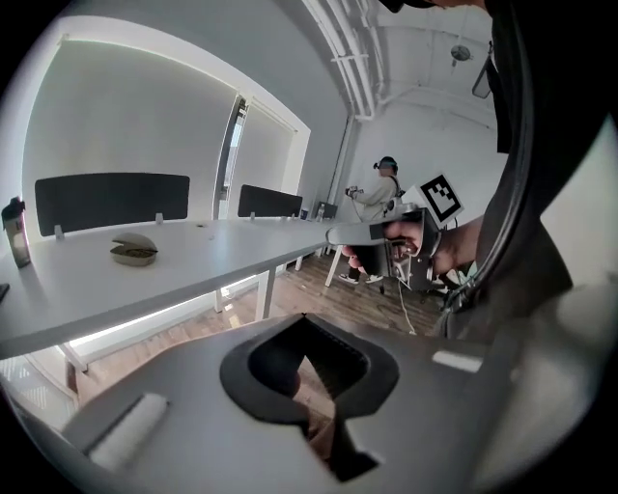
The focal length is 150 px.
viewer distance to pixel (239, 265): 17 inches
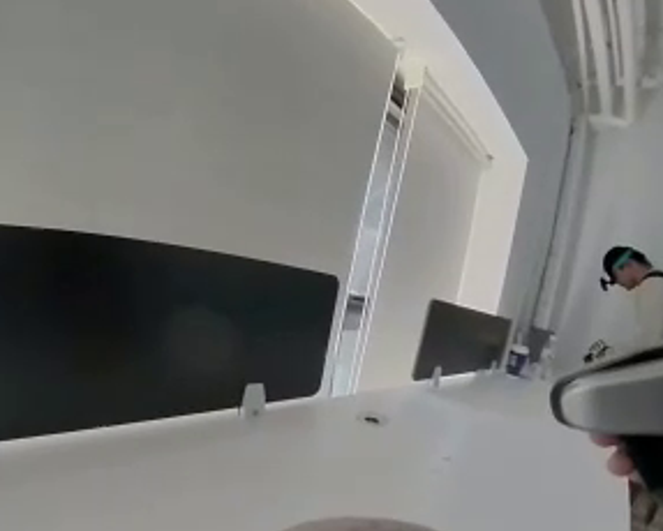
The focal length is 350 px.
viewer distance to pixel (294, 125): 33 inches
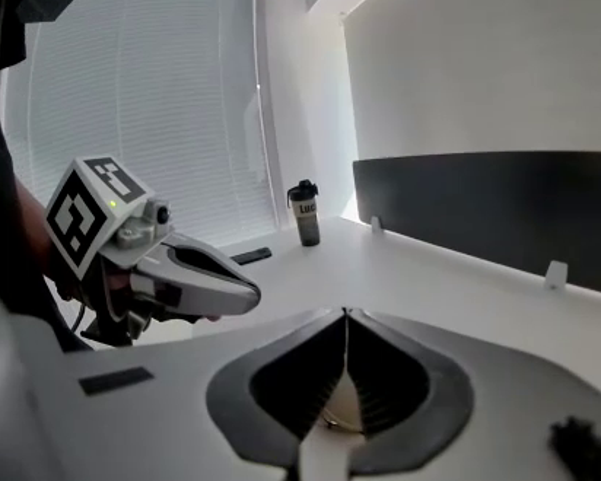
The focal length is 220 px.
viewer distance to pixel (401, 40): 20 inches
